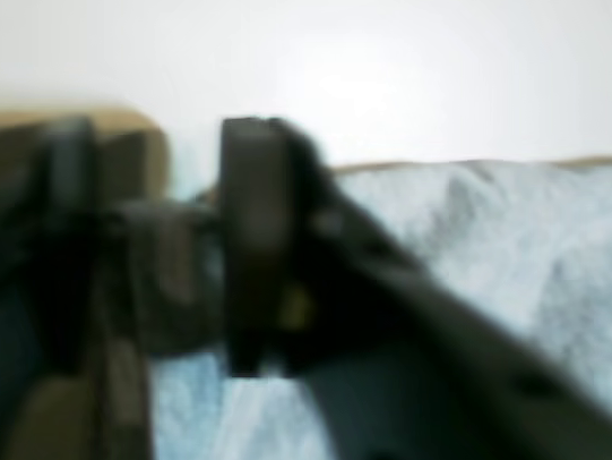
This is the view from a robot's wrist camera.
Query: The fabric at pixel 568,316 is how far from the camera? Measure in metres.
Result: 0.168 m.
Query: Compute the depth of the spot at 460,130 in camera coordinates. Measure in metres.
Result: 0.166 m.
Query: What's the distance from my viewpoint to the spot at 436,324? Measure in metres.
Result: 0.073 m.
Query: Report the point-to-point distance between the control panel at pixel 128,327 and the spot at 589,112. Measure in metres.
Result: I'd need a view that shows the control panel, and this one doesn't.
